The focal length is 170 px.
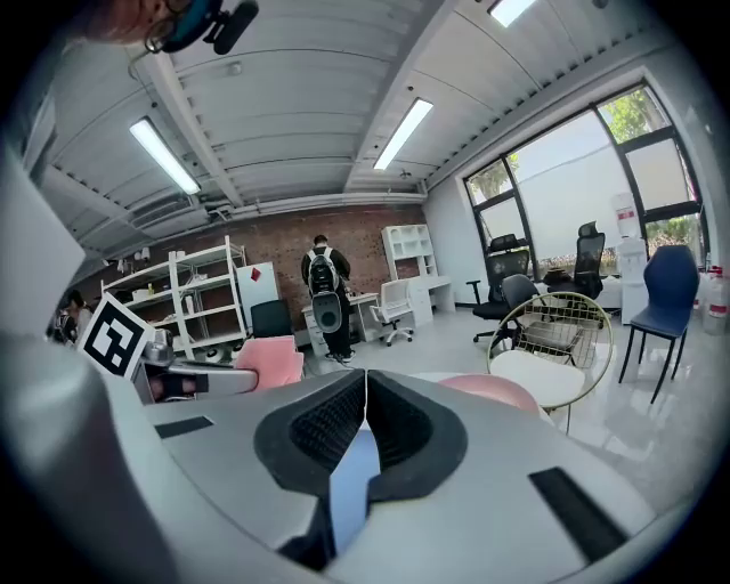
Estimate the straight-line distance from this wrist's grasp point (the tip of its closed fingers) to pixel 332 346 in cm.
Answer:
218.3

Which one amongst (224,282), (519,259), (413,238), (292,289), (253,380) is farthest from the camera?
(413,238)

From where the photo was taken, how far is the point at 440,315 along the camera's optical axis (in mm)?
3098

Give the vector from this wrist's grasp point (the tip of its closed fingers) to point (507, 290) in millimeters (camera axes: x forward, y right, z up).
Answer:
(864, 934, 22)

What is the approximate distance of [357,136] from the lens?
1.879 metres

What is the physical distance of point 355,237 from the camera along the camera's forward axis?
127.97 inches

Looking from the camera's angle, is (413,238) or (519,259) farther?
(413,238)

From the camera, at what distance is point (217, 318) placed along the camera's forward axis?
2.360 m

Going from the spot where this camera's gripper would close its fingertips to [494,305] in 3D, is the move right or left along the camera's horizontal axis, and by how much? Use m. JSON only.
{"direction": "right", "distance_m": 1.333}

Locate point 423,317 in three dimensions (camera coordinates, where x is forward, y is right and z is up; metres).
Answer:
(2.870, 0.966, -0.549)

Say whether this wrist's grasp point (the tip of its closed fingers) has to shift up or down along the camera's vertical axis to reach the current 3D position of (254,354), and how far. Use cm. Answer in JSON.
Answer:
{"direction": "down", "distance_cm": 3.1}

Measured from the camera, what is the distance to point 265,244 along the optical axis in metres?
2.718

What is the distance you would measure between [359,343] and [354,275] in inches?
49.23

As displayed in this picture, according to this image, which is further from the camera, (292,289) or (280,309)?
(292,289)

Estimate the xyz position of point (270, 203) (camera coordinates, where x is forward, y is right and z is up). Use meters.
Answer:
(2.395, -1.532, 1.304)

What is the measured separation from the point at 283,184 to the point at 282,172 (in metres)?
0.296

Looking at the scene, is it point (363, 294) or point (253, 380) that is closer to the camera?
point (253, 380)

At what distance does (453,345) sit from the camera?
1.876m

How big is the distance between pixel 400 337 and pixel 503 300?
1.481 meters

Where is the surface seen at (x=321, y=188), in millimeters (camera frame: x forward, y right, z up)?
(2984, -880, 1842)

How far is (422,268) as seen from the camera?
347.2cm

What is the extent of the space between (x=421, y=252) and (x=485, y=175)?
190.7cm

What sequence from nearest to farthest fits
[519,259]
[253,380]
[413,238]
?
[253,380]
[519,259]
[413,238]

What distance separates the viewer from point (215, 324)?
2.339 metres

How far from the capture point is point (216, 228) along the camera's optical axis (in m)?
2.435

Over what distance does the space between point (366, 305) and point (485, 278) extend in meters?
2.200

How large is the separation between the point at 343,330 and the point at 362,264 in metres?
1.513
